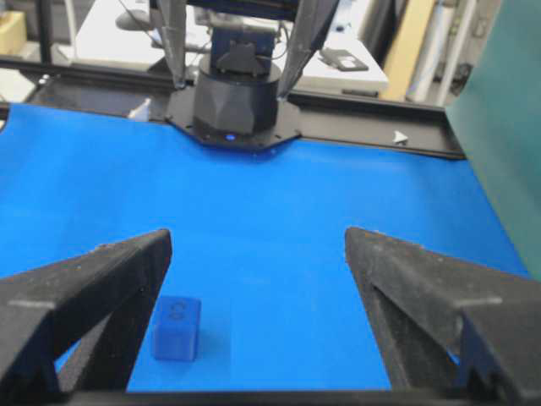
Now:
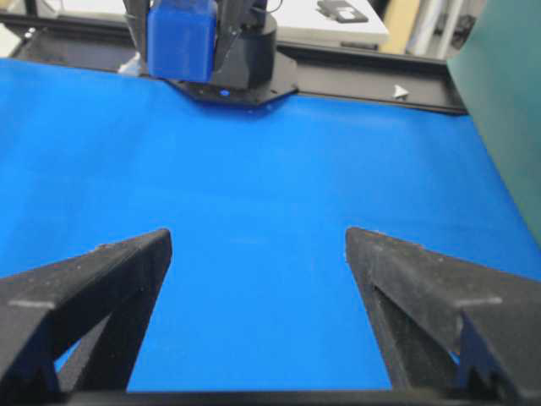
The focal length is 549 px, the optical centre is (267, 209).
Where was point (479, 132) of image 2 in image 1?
[477, 176]
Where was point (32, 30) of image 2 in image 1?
[46, 76]
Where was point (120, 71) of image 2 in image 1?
[130, 116]
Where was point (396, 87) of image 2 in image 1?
[396, 133]
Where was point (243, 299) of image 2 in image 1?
[247, 338]
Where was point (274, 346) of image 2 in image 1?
[277, 384]
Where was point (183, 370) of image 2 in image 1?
out of view
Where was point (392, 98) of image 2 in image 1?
[392, 143]
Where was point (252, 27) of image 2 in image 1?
[258, 75]
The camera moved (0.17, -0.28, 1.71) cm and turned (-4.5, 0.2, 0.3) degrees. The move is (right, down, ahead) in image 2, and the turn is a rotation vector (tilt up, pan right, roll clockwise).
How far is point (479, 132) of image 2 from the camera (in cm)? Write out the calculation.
Same point in image 1: (477, 176)
Lens distortion: small
With the camera's turn undone = (477, 176) rotated by (4.5, -0.2, -0.3) degrees = (476, 131)
Shift in x = 476 - 479 = -3 px, too small to triangulate
Depth ≈ 78.6 cm
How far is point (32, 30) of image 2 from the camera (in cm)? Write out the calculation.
Same point in image 1: (46, 76)
Lens distortion: small
With the camera's turn undone = (46, 76) rotated by (4.5, -0.2, -0.3) degrees = (38, 30)
Shift in x = 38 - 32 = 6 px, too small to triangulate
Depth ≈ 83.2 cm
